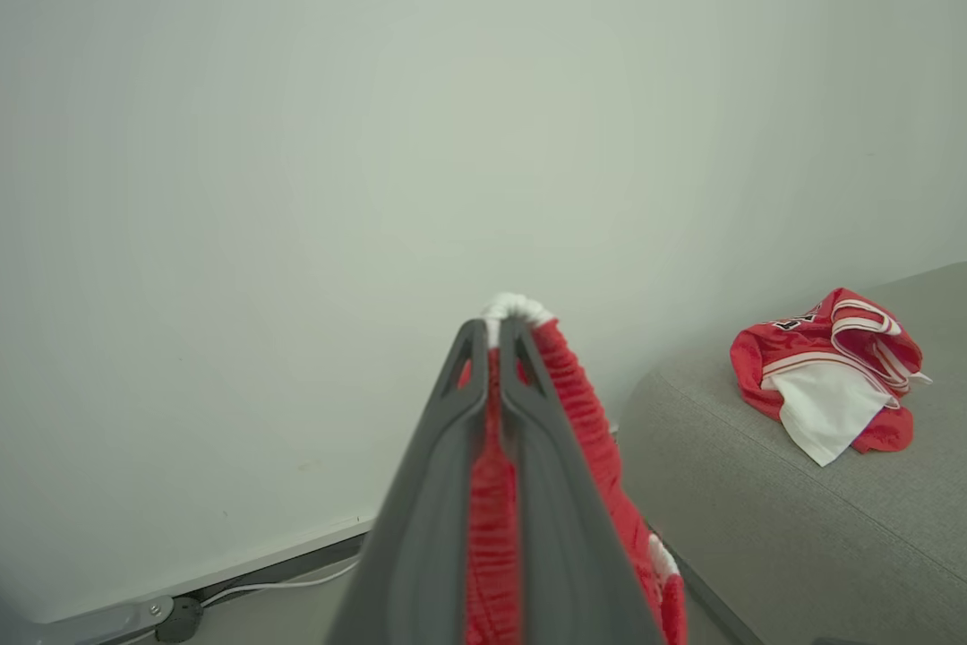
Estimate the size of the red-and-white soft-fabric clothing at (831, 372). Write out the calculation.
Real size: about 15.7 cm
Edges: (805, 313), (865, 451)
Size in pixels = sqrt((865 - 805)^2 + (451 - 313)^2) = 150 px
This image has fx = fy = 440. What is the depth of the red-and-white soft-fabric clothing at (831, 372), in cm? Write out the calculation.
Depth = focal length * real size / size in pixels = 440 * 15.7 / 150 = 46.1 cm
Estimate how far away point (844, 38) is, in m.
0.688
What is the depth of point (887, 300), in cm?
68.3
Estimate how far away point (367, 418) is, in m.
0.610
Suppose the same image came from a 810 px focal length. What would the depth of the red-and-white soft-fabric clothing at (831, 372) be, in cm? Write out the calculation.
Depth = focal length * real size / size in pixels = 810 * 15.7 / 150 = 84.8 cm
